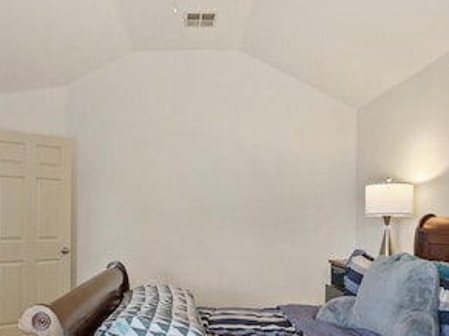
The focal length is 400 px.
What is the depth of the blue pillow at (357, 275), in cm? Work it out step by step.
Edge pixels: (365, 251), (345, 290)
Actual span: about 26.3 cm
Span in the image = sqrt((365 - 345)^2 + (290 - 251)^2) = 44 px
Depth = focal length * actual span / span in the image = 400 * 26.3 / 44 = 239.1 cm
